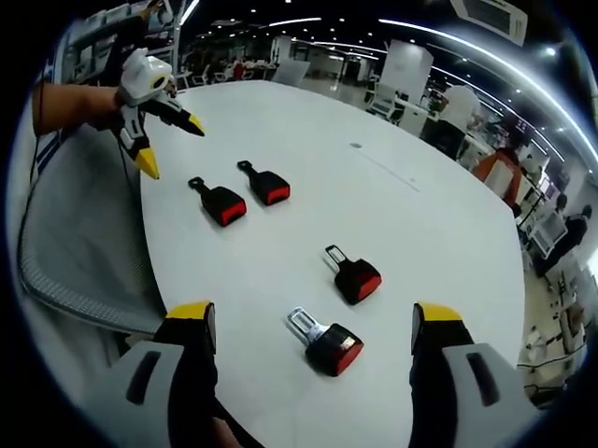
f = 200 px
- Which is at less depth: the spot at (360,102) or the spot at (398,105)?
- the spot at (398,105)
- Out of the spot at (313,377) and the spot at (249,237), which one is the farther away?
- the spot at (249,237)
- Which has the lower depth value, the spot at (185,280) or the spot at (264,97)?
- the spot at (185,280)
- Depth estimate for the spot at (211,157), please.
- approx. 437 millimetres
